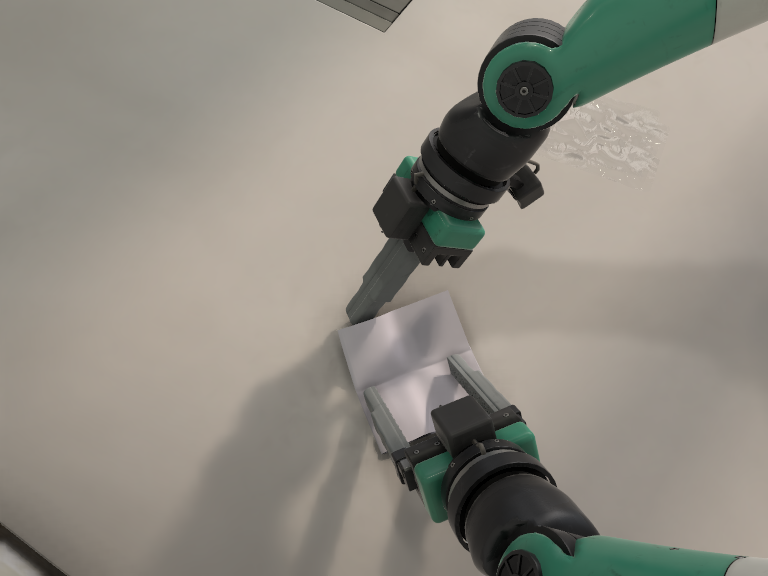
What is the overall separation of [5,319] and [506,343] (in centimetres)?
44.7

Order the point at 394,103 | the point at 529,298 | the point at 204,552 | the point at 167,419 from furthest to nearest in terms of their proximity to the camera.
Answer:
the point at 394,103
the point at 529,298
the point at 167,419
the point at 204,552

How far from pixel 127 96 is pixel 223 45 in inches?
4.64

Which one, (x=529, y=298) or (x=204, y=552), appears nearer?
(x=204, y=552)

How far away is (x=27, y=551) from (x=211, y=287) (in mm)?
263

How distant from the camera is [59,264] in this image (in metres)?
0.65

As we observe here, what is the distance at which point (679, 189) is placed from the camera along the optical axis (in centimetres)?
68.2

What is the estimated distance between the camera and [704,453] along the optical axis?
571 millimetres

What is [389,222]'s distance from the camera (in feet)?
1.67

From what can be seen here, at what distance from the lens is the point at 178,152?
0.70 metres

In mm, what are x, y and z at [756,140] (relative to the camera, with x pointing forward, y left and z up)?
(708, -380, 150)

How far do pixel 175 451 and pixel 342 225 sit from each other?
9.93 inches

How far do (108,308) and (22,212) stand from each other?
0.14m

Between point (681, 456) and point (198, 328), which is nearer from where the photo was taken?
point (681, 456)

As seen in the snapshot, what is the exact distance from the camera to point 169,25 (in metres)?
0.77

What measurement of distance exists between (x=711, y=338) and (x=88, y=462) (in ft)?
1.78

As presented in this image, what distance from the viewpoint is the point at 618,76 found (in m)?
0.42

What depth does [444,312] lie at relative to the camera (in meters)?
0.61

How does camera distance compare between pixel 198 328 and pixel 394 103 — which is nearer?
pixel 198 328

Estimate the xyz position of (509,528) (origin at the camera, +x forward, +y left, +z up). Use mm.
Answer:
(373, -67, -129)

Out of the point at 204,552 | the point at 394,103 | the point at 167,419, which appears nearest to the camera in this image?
the point at 204,552

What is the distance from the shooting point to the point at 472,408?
459 millimetres

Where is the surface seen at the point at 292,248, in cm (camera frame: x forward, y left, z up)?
(65.3, 8.6, 3.7)
